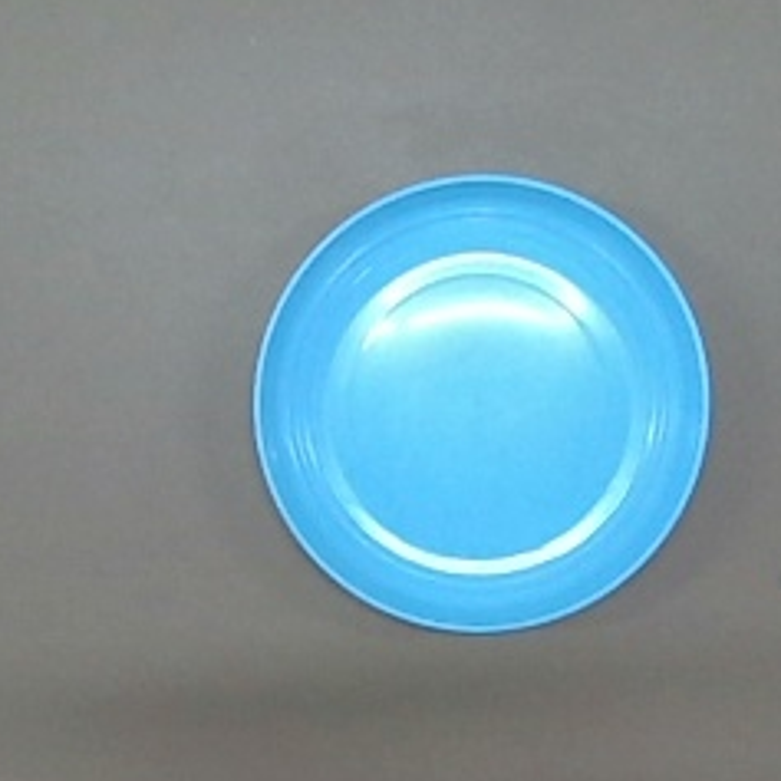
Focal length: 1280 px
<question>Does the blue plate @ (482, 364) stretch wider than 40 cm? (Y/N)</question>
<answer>N</answer>
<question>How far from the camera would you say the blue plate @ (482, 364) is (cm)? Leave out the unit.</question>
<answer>57.1</answer>
